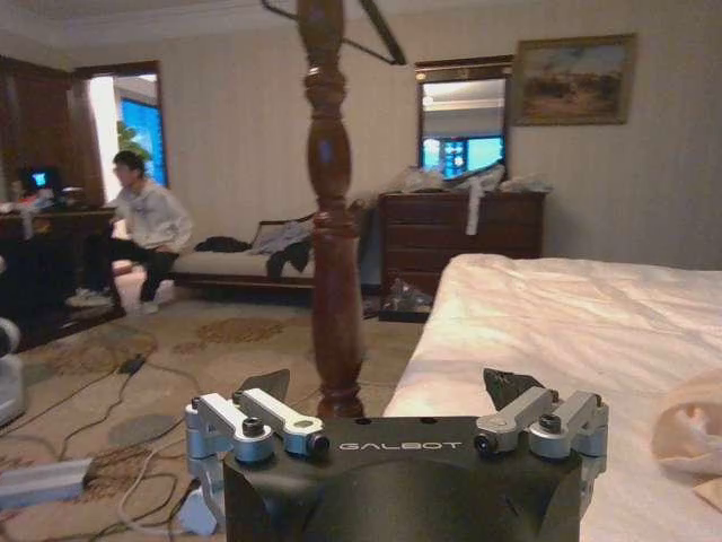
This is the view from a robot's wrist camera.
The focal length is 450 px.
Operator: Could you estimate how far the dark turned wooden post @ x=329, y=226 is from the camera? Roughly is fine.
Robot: 78 centimetres
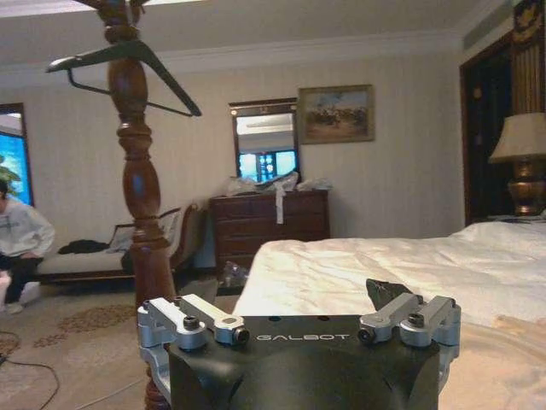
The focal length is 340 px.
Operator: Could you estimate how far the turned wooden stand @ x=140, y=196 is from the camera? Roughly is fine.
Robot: 75 centimetres
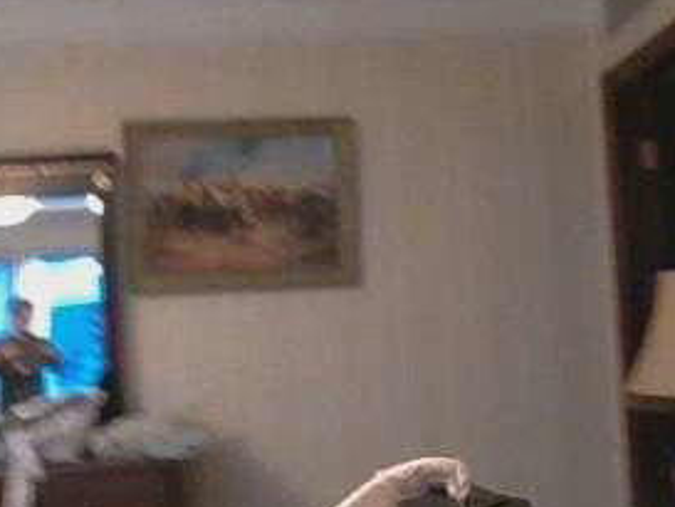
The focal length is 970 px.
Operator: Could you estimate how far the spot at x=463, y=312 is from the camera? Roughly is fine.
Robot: 359 centimetres
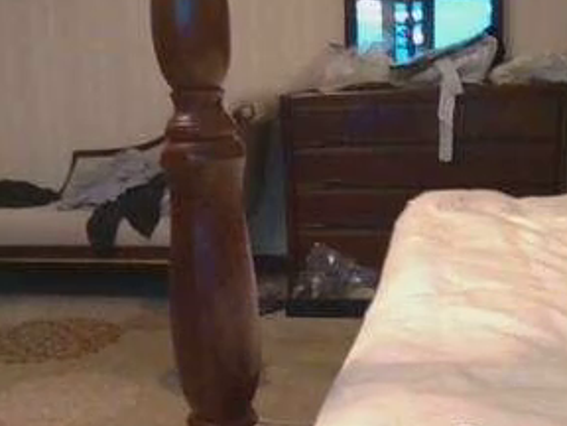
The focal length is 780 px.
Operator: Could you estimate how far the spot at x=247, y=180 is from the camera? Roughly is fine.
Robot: 353 centimetres
